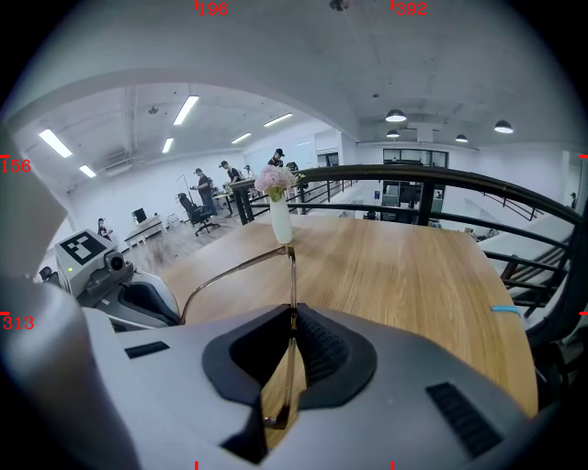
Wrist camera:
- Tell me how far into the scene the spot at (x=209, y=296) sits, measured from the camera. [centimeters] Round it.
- approximately 34 cm
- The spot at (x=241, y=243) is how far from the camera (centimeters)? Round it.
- approximately 61 cm
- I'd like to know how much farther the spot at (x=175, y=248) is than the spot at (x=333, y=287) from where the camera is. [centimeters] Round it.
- approximately 235 cm
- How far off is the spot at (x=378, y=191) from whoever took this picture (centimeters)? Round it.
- approximately 516 cm
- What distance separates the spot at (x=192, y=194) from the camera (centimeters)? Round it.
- approximately 383 cm
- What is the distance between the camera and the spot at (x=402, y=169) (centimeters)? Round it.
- approximately 52 cm
